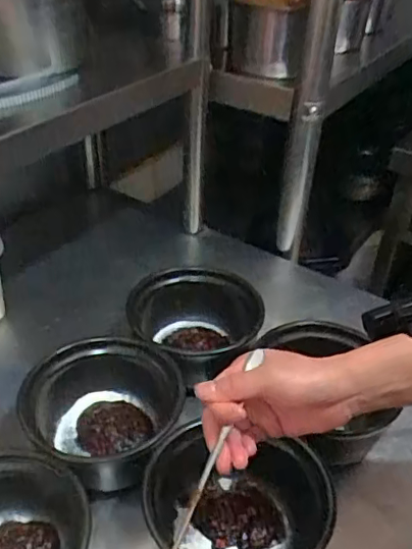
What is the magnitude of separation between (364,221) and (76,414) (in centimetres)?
100.9

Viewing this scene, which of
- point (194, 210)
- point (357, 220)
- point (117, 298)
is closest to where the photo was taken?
point (117, 298)

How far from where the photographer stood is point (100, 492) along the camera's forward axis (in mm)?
579

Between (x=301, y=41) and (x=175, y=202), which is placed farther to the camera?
(x=175, y=202)

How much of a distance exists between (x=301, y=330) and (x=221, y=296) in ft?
0.454

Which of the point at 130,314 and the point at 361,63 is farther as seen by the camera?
the point at 361,63

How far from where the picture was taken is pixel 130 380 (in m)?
0.674

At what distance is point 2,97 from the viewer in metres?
0.690

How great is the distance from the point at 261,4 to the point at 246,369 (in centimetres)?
63.0

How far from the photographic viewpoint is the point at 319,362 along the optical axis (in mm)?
436

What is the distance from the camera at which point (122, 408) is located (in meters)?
0.680

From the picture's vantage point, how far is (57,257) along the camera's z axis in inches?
36.87

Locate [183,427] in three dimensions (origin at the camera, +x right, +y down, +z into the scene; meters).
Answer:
(-0.023, 0.152, 0.563)

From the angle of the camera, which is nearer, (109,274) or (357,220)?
(109,274)

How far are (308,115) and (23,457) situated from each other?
589mm

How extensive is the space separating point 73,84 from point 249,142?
0.318 m

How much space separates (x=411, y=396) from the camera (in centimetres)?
43.4

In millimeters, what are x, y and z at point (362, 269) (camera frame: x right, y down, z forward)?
(398, -11, 1482)

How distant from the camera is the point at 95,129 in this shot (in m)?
0.722

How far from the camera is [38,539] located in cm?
53.9

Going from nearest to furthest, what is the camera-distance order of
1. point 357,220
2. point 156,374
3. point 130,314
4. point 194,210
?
point 156,374, point 130,314, point 194,210, point 357,220

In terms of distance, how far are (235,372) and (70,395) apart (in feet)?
0.938

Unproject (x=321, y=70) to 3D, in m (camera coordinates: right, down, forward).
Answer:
(0.164, -0.289, 0.846)
